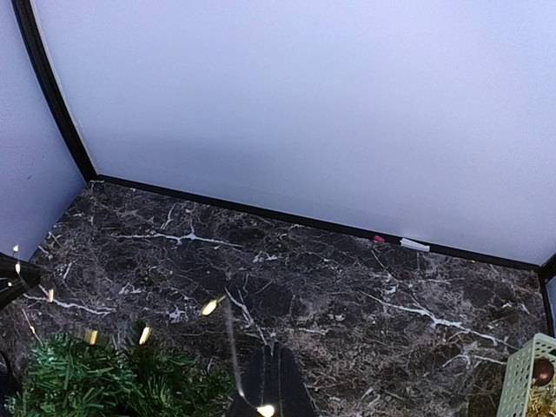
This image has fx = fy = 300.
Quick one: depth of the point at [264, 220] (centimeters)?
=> 58.3 cm
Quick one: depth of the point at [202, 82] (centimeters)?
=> 44.9 cm
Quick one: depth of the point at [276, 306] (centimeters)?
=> 46.1 cm
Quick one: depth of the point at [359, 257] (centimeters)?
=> 51.9 cm
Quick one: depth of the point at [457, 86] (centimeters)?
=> 33.2 cm
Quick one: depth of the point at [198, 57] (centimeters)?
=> 41.8 cm
